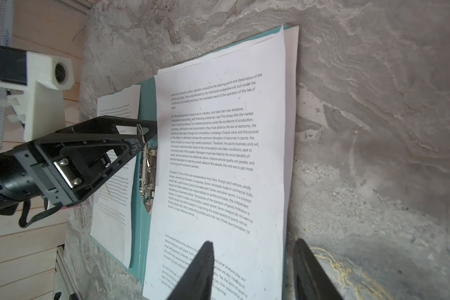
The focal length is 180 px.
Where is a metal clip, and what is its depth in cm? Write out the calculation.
Location: (148, 164)
Edges: (145, 208), (149, 148)
Apparent span = sqrt((149 - 145)^2 + (208 - 148)^2) = 60 px
True span: about 8.8 cm
Depth = focal length * true span / apparent span = 180 * 8.8 / 60 = 26.4 cm
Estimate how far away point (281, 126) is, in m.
0.16
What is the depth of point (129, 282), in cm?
31.6
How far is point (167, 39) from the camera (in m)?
0.28
